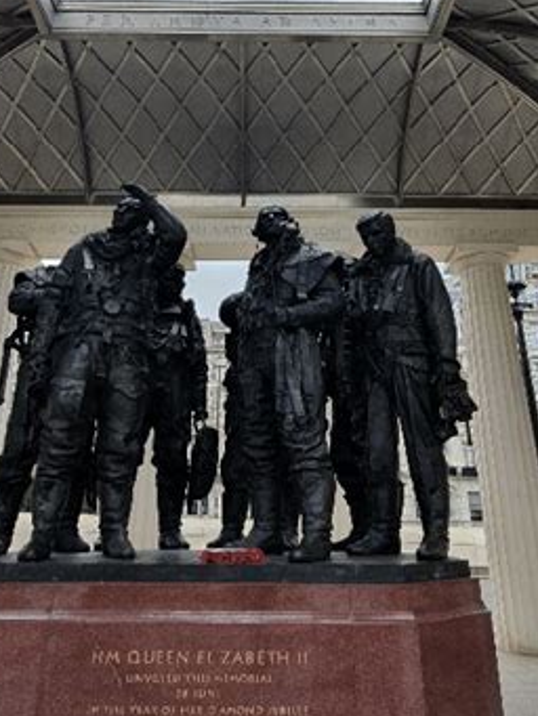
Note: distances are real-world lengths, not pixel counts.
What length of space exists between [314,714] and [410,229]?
10.1 m

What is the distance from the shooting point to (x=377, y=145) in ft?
40.9

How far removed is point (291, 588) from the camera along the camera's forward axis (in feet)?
14.6

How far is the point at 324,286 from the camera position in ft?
17.9

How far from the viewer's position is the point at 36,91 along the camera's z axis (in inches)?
462

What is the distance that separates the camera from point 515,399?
40.0 feet

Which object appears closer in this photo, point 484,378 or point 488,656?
point 488,656

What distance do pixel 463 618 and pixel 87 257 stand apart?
153 inches

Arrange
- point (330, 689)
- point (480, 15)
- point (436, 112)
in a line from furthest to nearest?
1. point (436, 112)
2. point (480, 15)
3. point (330, 689)

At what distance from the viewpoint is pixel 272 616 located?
14.3 ft

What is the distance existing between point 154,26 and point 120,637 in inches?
374

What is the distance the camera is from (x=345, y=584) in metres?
4.46

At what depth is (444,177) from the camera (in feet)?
41.9

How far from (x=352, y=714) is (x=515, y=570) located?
8.43 meters

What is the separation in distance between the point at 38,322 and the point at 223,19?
7546 millimetres

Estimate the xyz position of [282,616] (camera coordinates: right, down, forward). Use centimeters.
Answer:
(8, 154, 437)

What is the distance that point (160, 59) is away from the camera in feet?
37.3

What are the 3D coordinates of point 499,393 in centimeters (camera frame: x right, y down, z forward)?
(411, 58, 1228)

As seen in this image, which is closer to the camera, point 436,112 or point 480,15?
point 480,15

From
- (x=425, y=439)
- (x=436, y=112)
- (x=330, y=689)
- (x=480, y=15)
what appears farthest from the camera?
(x=436, y=112)

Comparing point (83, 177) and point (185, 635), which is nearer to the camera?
point (185, 635)

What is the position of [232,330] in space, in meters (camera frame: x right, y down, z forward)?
(-0.33, -0.27, 6.06)

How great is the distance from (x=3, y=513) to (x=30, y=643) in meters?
1.55
